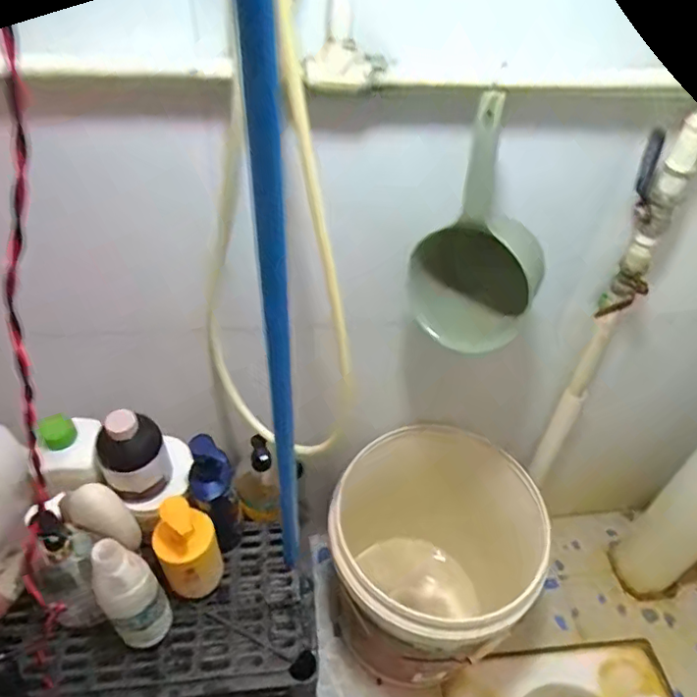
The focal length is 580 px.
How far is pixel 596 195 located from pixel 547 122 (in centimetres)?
12.4

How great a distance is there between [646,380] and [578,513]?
0.438 m

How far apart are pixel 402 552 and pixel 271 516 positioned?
32.0 centimetres

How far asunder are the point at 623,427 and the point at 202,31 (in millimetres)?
822

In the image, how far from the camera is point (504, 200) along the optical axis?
0.632 metres

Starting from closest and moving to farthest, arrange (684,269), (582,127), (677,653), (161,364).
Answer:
1. (582,127)
2. (684,269)
3. (161,364)
4. (677,653)

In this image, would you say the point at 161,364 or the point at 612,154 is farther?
the point at 161,364

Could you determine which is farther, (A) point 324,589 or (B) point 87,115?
(A) point 324,589

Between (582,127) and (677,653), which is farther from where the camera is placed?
(677,653)

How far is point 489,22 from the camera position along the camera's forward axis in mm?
683

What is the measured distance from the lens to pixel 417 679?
3.010 ft

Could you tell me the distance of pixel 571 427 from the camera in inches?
36.39

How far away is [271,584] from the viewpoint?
83.2 cm

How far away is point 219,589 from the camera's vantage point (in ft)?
2.661

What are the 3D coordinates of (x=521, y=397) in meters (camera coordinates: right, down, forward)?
(0.272, 0.076, 0.903)

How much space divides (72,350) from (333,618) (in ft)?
2.142

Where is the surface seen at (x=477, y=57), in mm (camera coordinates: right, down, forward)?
(157, -353, 698)

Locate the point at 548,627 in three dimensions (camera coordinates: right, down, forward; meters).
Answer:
(0.363, 0.508, 1.046)

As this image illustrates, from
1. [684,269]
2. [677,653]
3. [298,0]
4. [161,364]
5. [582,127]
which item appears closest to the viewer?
[298,0]

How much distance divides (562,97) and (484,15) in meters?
0.192

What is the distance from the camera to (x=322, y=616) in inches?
40.57

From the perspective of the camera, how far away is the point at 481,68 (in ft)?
2.335

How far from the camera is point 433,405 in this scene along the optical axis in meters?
0.885
